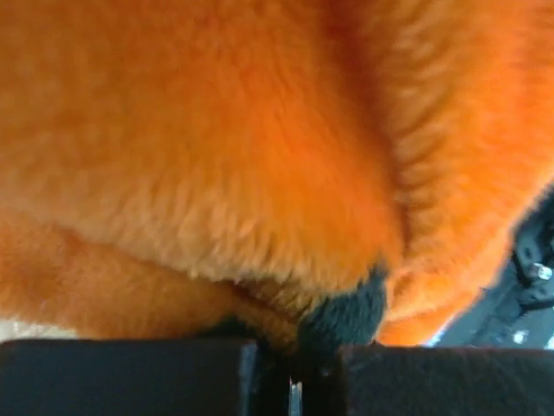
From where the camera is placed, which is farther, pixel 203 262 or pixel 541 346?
pixel 541 346

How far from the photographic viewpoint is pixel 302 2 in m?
0.061

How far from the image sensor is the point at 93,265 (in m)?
0.074

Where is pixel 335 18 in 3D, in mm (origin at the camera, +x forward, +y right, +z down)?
(62, 8, -27)

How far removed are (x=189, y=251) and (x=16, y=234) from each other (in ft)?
0.097

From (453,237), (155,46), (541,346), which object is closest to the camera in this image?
(155,46)

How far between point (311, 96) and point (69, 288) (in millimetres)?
52

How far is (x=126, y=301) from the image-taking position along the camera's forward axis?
0.075 m

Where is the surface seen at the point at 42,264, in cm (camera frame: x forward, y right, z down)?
(7.5, -3.9, 1.0)

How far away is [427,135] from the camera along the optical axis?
0.223 ft

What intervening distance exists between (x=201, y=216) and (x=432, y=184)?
0.125 feet

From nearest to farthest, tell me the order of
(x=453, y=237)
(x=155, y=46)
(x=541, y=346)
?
(x=155, y=46) < (x=453, y=237) < (x=541, y=346)

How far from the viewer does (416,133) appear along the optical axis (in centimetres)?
6.8

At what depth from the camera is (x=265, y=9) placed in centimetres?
6.0

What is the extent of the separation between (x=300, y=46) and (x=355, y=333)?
0.049 m

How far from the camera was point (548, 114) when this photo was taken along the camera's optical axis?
7.0cm

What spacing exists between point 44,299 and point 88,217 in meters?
0.026

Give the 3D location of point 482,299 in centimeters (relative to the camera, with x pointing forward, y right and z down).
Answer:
(30.8, 14.9, 6.6)

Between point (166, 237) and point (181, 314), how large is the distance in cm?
1.7

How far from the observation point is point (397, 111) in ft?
0.221

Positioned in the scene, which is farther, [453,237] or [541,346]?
[541,346]

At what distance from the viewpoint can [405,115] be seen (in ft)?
0.220
